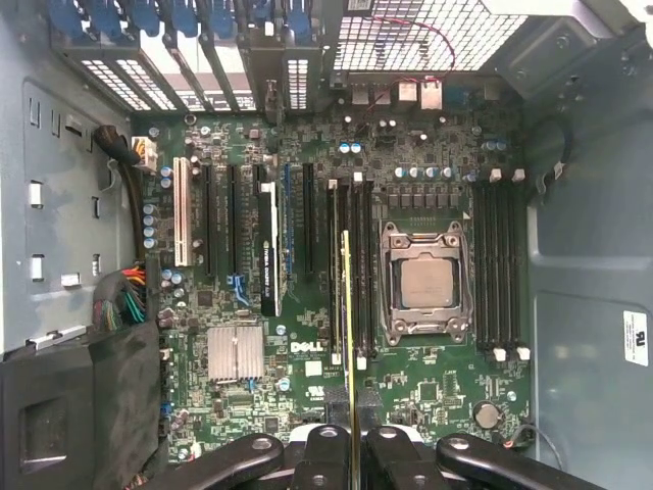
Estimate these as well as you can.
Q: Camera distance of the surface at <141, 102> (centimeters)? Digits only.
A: 30.1
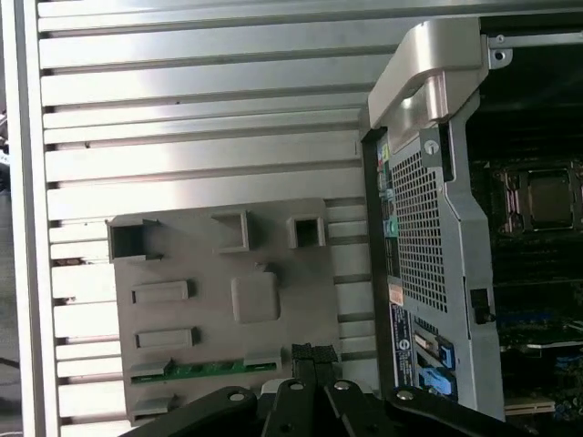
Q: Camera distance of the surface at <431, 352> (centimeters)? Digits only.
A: 30.3
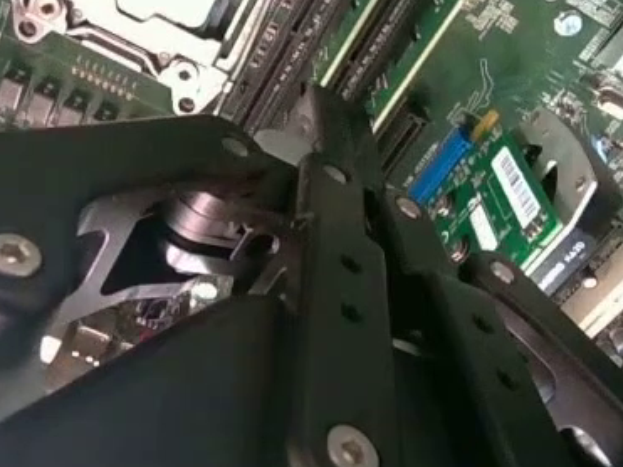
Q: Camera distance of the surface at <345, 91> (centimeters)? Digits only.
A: 21.4
